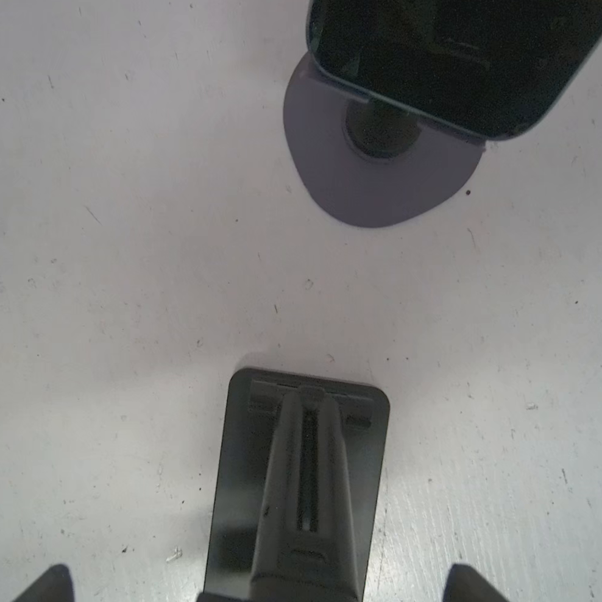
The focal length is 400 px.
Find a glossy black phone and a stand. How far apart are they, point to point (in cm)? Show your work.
Glossy black phone: pixel (470, 47), depth ≈ 10.5 cm
Stand: pixel (380, 161), depth ≈ 17.6 cm
Gap in the image plane ≈ 0.4 cm
Depth gap = 17.6 - 10.5 = 7.1 cm
Distance = sqrt(gap in the image plane^2 + depth gap^2) = sqrt(0.4^2 + 7.1^2) = 7.1 cm
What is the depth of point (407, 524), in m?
0.18
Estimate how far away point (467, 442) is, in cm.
17.7
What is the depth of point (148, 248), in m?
0.19
